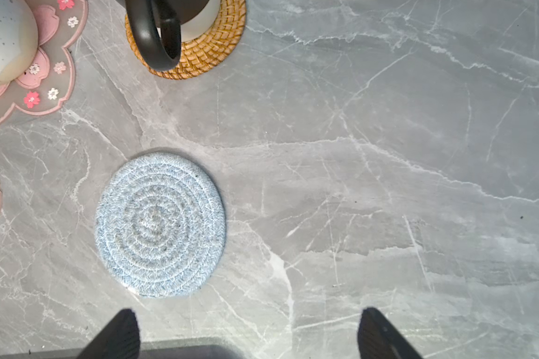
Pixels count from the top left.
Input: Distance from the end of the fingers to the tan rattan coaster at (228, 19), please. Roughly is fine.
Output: 23cm in a straight line.
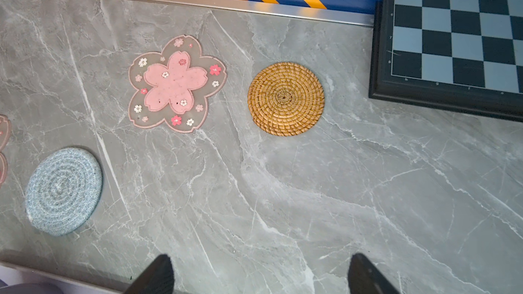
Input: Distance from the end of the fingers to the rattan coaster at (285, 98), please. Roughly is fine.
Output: 27cm in a straight line.
